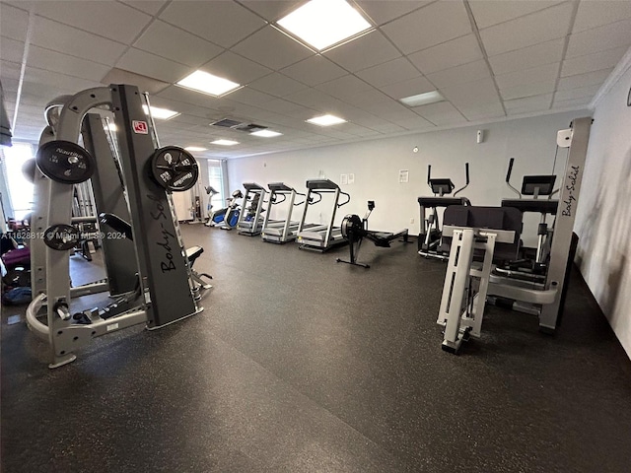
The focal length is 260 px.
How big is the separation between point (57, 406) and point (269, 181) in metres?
8.62

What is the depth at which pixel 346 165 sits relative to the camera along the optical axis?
742cm

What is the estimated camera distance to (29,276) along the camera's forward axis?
330 cm

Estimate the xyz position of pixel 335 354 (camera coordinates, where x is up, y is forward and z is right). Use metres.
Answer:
(-0.93, 2.04, 0.16)

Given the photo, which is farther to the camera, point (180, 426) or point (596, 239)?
point (596, 239)

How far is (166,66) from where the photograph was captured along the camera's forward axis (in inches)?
108

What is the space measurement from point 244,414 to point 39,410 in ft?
4.04

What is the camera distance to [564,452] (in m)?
1.26

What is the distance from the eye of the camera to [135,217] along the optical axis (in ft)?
7.44

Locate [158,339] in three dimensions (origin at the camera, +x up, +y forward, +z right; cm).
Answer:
(-90, 225, -137)

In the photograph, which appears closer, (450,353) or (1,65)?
(450,353)

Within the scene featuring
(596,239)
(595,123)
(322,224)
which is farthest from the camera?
(322,224)

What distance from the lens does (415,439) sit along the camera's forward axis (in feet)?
4.39

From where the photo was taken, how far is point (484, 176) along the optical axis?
5363mm

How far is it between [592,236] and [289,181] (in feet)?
24.3

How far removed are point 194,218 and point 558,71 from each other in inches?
406

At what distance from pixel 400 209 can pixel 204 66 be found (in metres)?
5.24

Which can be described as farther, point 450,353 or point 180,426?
point 450,353

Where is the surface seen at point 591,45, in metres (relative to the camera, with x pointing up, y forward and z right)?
(1.76, 2.38, 2.54)

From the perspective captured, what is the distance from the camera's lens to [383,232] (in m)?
6.80

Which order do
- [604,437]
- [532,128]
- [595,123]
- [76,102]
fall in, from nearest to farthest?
[604,437], [76,102], [595,123], [532,128]

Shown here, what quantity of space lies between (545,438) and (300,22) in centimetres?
314

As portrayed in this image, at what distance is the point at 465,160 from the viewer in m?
5.56
